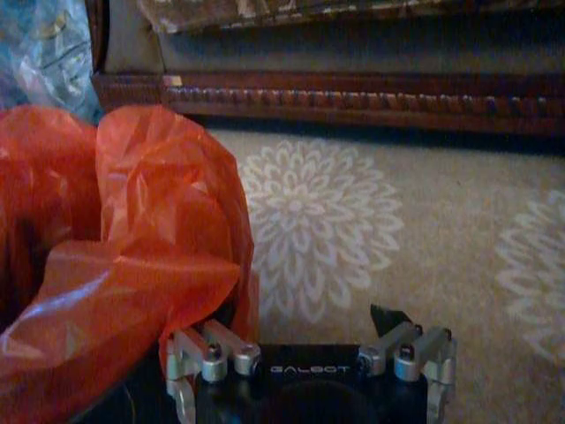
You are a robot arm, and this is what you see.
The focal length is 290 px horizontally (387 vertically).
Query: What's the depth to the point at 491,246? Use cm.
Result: approximately 50.7 cm
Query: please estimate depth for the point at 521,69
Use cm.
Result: approximately 52.3 cm
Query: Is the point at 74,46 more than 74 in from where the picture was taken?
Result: no
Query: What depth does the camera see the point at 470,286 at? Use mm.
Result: approximately 465 mm
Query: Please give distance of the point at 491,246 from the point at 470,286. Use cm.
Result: approximately 9.1 cm
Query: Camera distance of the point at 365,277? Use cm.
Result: approximately 50.2 cm
